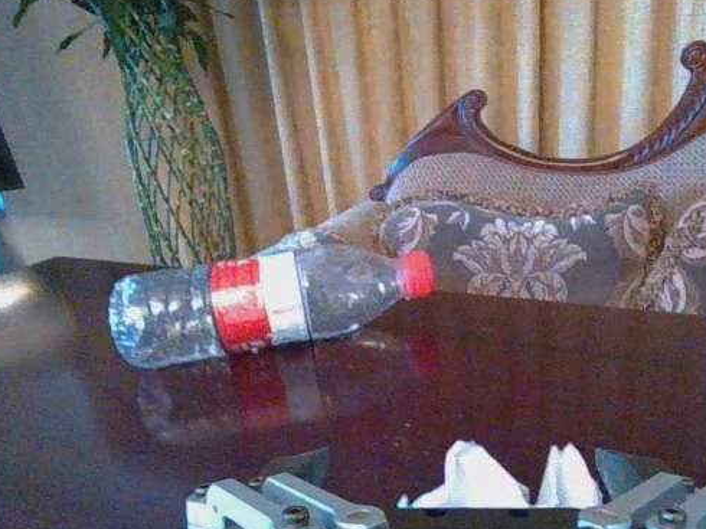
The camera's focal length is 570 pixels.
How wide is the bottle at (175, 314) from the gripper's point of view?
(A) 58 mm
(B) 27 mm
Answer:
A
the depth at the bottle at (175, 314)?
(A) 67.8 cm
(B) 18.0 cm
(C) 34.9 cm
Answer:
C
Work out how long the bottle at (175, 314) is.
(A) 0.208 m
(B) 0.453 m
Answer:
A
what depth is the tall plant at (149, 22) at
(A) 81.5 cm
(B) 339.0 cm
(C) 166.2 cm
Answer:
C
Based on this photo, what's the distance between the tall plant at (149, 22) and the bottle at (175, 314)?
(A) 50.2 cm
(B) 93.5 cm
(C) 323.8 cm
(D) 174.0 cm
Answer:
D
